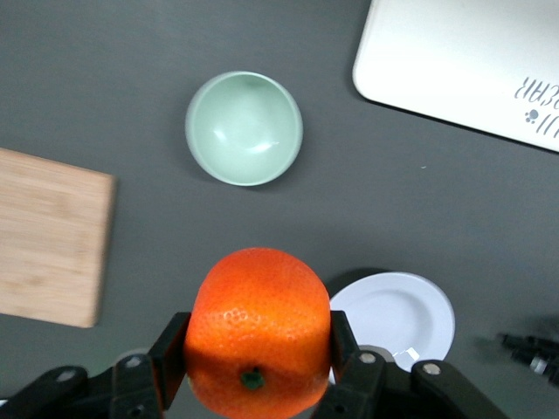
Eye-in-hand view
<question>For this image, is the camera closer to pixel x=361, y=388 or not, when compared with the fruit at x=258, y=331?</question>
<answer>yep</answer>
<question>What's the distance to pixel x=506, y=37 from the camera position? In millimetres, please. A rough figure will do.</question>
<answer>about 436 millimetres</answer>
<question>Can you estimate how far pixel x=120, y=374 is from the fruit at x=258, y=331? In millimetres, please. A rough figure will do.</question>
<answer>about 47 millimetres</answer>
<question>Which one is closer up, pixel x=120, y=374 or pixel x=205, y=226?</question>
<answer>pixel x=120, y=374</answer>
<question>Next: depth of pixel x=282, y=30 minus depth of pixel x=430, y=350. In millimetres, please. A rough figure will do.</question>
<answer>about -125 millimetres</answer>
